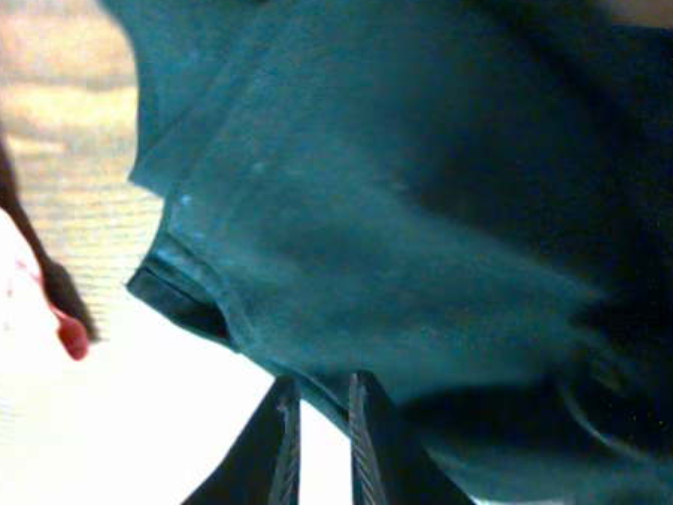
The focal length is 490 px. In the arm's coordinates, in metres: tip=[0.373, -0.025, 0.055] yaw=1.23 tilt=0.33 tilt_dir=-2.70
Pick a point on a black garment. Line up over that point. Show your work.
Black garment: pixel (446, 160)
Where the gripper would land: (368, 305)
Gap right in the picture: about 0.022 m
Gap up in the picture: about 0.047 m
Picture right, in the arm's axes = (cos(yaw), sin(yaw)) = (cos(1.23), sin(1.23)) = (0.334, 0.942)
Picture up, in the arm's axes = (-sin(yaw), cos(yaw)) = (-0.942, 0.334)
Move = gap right * picture right + gap up * picture up = 0.022 * (0.334, 0.942) + 0.047 * (-0.942, 0.334) = (-0.037, 0.036) m
New position = tip + move = (0.373, -0.025) + (-0.037, 0.036) = (0.336, 0.011) m
Length of the move = sqrt((-0.037)^2 + 0.036^2) = 0.052 m
Lined up already (within 0.02 m)? 0.052 >= 0.02, so no
